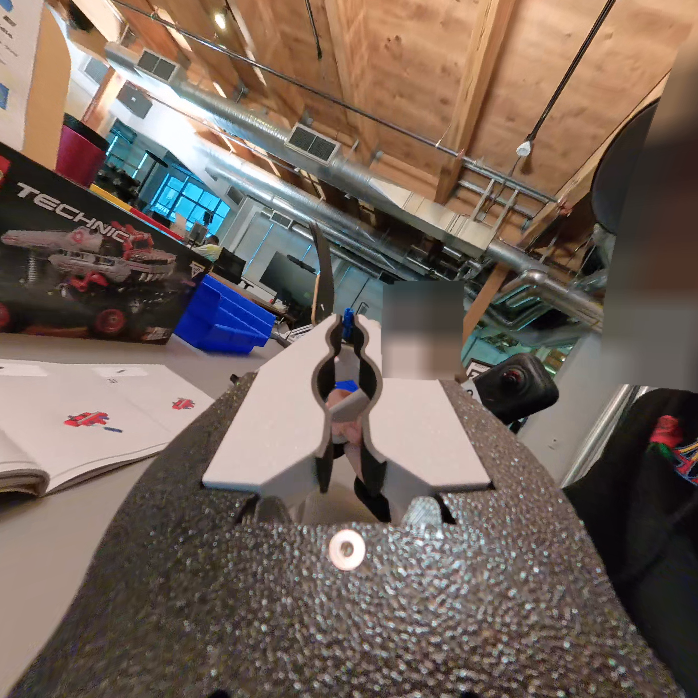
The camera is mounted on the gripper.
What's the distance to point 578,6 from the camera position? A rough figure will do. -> 1.9 m
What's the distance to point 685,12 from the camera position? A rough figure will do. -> 1.7 m
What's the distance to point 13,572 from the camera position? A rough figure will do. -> 0.1 m
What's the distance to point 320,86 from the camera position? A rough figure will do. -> 3.7 m
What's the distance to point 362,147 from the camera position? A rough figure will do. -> 3.8 m
